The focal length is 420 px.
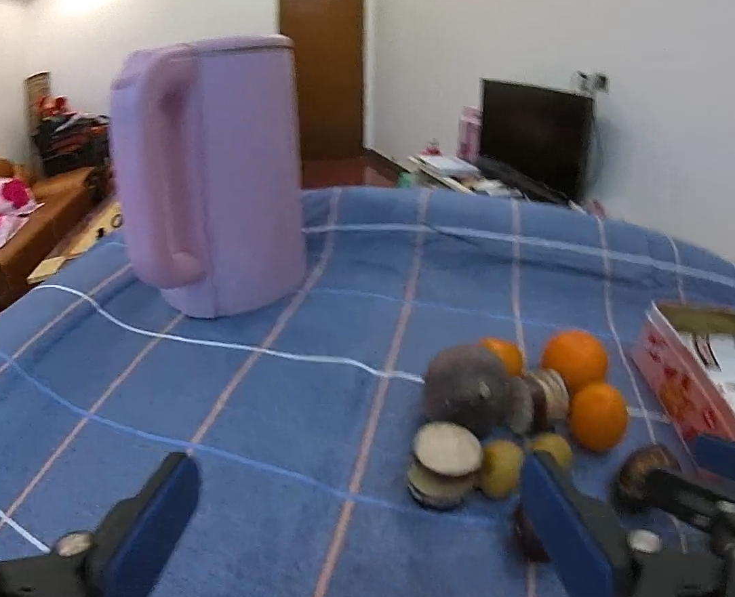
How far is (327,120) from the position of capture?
4111 millimetres

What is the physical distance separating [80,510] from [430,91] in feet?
10.680

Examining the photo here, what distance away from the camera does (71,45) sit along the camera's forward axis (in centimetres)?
276.3

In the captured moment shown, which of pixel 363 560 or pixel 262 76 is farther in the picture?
pixel 262 76

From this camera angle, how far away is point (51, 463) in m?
0.178

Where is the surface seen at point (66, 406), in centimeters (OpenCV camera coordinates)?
(-20.2, 6.7, 21.7)

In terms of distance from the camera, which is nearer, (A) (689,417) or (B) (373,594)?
(B) (373,594)

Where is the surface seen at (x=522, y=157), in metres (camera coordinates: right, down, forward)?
(0.716, -0.668, 1.761)

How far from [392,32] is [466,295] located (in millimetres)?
3894

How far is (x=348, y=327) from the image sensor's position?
305 millimetres

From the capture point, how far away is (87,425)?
0.681ft

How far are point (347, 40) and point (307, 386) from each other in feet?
14.651

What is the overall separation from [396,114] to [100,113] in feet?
9.583

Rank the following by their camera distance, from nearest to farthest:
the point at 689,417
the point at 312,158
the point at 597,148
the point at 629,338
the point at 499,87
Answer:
1. the point at 689,417
2. the point at 629,338
3. the point at 597,148
4. the point at 499,87
5. the point at 312,158

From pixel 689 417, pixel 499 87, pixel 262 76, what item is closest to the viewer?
pixel 689 417

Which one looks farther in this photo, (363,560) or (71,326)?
(71,326)

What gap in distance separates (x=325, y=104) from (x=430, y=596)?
4.473 m

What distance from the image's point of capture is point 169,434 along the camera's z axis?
8.15 inches

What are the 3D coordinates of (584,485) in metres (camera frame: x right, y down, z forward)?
(0.119, 0.098, 0.185)

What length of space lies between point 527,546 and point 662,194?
1.534 metres

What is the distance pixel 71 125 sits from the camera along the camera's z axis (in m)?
2.828

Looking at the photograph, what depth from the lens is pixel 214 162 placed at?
0.866ft

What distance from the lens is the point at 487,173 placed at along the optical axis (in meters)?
2.042
